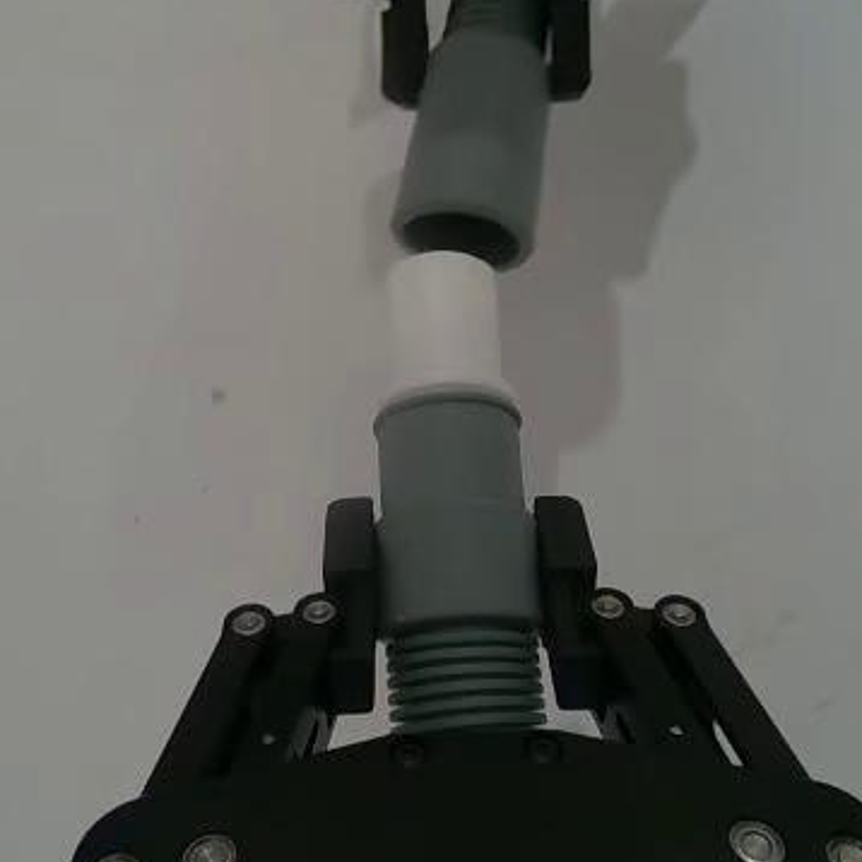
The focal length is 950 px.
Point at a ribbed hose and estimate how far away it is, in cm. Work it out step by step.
Position in the image: (458, 675)
Edges: (388, 680), (537, 674)
Apparent size = √((537 - 388)² + (680 - 674)²) = 149 px
Real size ≈ 2.2 cm
Distance from the camera = focal length · real size / apparent size = 950 · 2.2 / 149 = 14.0 cm
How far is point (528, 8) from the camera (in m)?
0.17
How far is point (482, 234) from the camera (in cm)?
16.2
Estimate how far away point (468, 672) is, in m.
0.13
